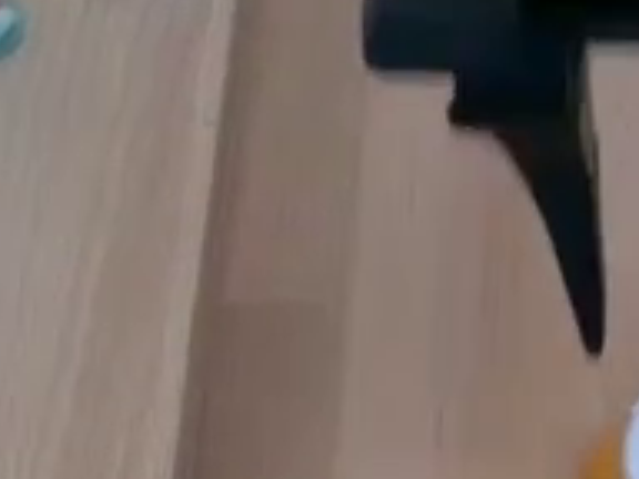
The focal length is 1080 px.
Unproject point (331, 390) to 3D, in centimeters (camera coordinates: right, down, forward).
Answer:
(0.5, 5.4, 38.1)

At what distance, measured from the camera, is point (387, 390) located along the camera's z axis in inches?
14.96

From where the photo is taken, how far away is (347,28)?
43.1 centimetres

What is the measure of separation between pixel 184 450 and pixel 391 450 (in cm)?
7.3

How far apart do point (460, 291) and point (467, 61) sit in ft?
0.591

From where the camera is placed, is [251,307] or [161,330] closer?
[161,330]

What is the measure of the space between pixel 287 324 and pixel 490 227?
0.083m

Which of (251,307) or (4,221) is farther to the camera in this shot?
(251,307)

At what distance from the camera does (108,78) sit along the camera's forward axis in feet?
1.230

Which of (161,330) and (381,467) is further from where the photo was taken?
(381,467)

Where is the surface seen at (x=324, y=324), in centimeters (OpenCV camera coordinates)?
(0.3, 3.1, 38.9)

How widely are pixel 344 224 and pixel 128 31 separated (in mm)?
98

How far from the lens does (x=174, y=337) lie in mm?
342

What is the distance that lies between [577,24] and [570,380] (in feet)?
0.602

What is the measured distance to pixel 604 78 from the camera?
1.381 feet

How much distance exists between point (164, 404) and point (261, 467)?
53 mm

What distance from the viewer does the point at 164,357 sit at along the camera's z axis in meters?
0.340

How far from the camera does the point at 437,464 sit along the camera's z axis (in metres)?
0.370

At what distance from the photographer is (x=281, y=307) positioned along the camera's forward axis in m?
0.392

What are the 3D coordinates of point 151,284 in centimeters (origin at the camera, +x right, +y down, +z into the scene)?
(-5.1, 1.5, 34.9)

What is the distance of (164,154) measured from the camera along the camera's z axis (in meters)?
0.365
